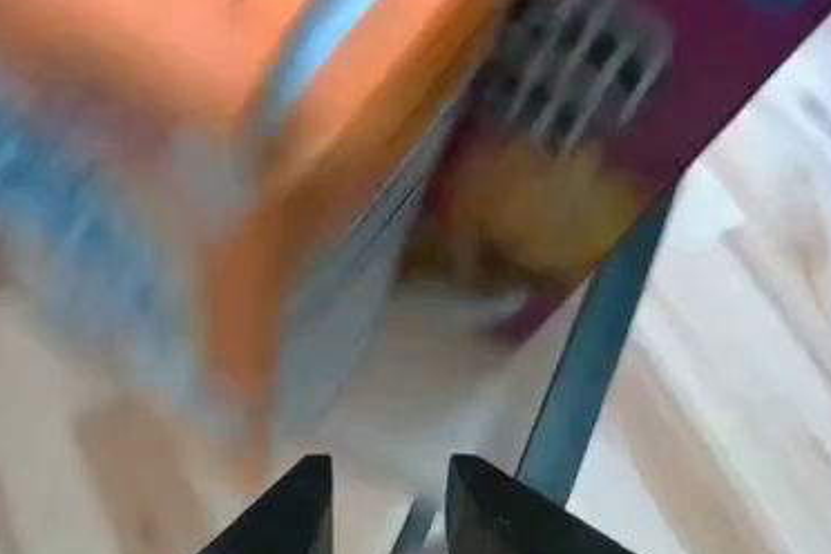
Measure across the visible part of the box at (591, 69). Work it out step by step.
Real size ≈ 3.5 cm
Edge pixels: (519, 2), (691, 161)
Size in pixels = sqrt((691 - 519)^2 + (161 - 2)^2) = 234 px
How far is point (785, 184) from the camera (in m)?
0.39
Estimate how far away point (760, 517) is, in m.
0.32
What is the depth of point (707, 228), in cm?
37.6
